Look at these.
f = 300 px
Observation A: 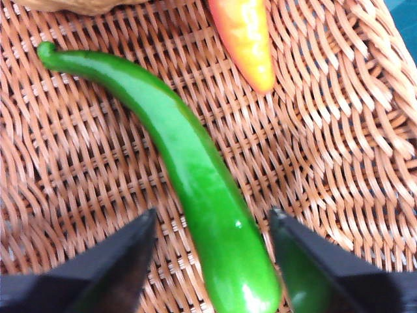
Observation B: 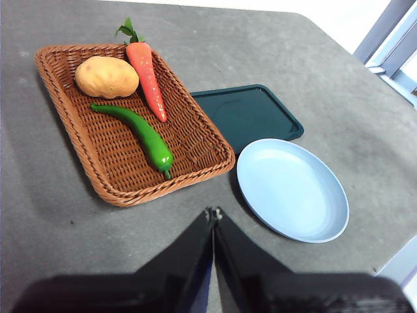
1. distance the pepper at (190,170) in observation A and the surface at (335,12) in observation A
about 9.1 cm
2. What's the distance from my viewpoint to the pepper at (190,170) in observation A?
about 12.6 cm
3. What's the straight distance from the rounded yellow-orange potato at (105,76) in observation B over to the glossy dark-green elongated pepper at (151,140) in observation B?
about 12.6 cm
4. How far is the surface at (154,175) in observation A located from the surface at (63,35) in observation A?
about 9.1 cm
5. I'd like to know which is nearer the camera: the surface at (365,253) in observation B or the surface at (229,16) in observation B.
the surface at (365,253) in observation B
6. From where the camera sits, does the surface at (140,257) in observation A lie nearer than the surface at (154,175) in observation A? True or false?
true
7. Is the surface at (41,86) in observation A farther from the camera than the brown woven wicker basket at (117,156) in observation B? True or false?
false
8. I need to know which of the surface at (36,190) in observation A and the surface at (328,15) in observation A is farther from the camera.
the surface at (36,190) in observation A
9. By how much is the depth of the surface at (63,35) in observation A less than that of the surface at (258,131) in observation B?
41.6 cm
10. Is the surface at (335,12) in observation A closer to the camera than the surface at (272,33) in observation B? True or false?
true
